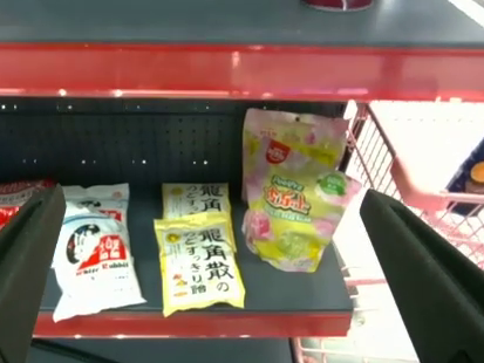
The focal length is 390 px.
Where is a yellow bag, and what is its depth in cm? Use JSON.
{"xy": [199, 264], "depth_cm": 62.2}
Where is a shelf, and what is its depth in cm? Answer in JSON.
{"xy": [163, 70], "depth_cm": 30.1}
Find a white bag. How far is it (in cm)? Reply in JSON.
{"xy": [94, 253], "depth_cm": 60.6}
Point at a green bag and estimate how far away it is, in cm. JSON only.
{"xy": [293, 192], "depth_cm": 56.3}
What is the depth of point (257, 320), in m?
0.60
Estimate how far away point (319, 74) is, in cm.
30.1
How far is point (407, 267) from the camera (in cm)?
10.6
